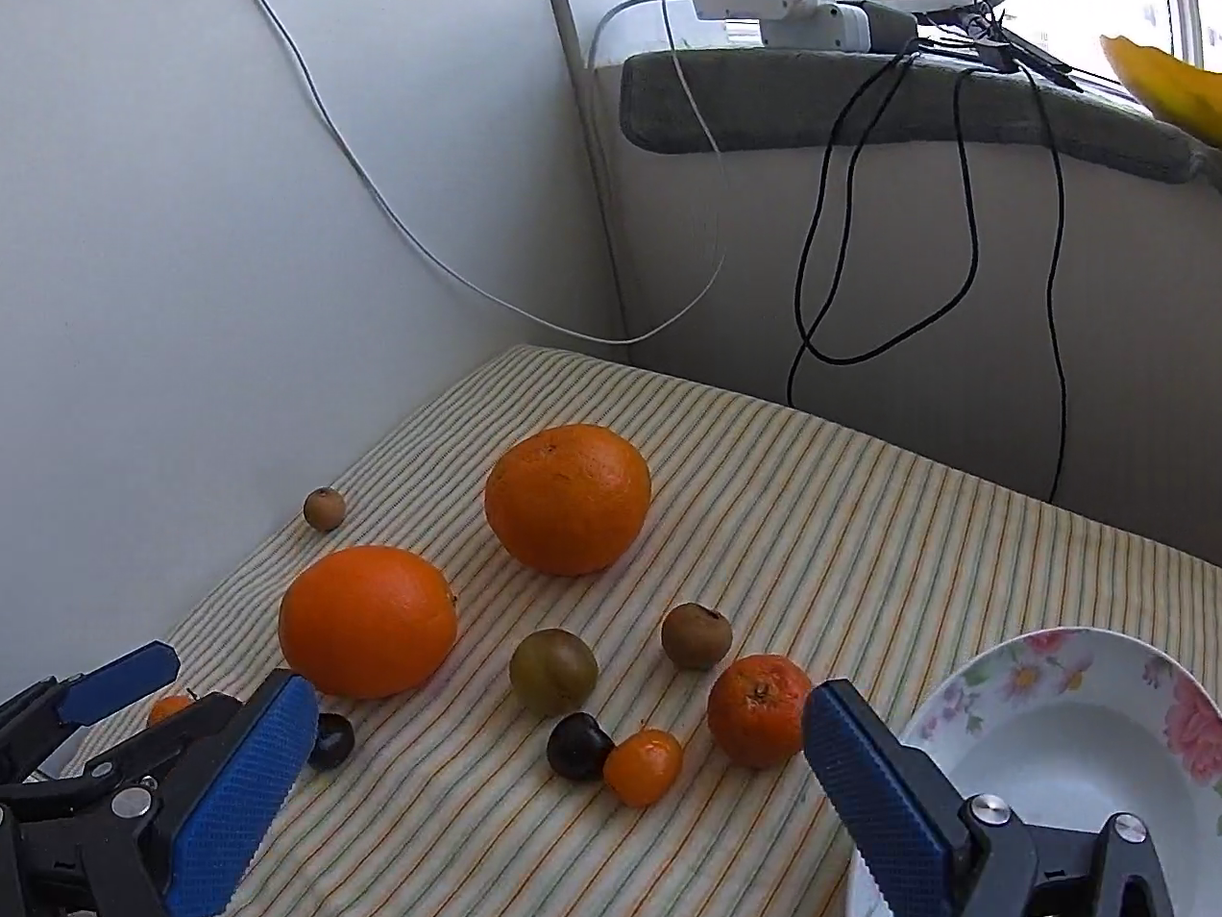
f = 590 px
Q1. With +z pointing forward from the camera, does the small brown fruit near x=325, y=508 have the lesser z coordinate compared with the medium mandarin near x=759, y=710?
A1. no

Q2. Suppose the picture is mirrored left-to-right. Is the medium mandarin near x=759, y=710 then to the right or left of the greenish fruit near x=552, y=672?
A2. left

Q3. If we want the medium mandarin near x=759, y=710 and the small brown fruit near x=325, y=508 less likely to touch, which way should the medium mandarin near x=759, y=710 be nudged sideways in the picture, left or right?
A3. right

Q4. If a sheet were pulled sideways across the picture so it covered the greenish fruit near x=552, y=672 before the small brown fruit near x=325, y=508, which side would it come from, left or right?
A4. right

